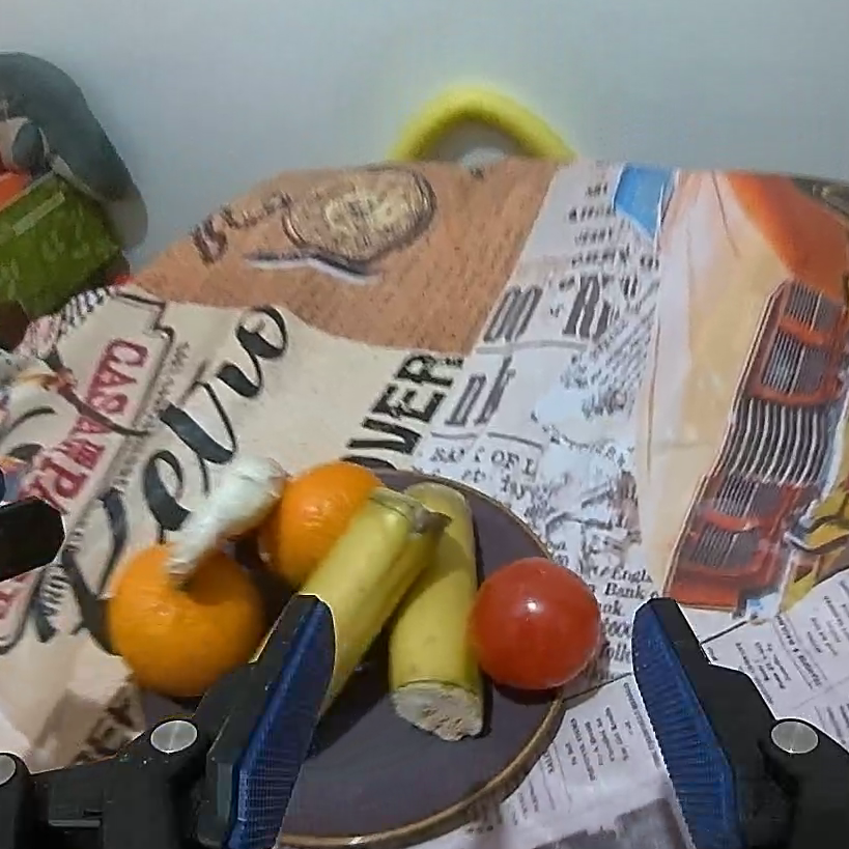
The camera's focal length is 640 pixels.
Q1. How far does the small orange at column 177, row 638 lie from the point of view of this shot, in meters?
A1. 0.223 m

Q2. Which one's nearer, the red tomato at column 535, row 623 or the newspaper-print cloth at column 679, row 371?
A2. The red tomato

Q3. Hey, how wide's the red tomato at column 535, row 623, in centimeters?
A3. 4.7 cm

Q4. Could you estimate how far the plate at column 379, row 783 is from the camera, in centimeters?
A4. 21.8 cm

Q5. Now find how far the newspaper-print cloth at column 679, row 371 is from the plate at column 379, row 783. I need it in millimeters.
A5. 262 mm

